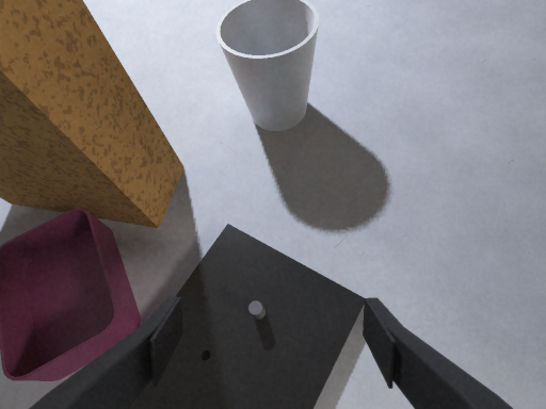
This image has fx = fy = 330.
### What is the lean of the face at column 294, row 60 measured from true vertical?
8 deg

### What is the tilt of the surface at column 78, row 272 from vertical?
90 deg

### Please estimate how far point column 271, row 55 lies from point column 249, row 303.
7 in

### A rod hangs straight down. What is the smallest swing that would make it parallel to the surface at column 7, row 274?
0 deg

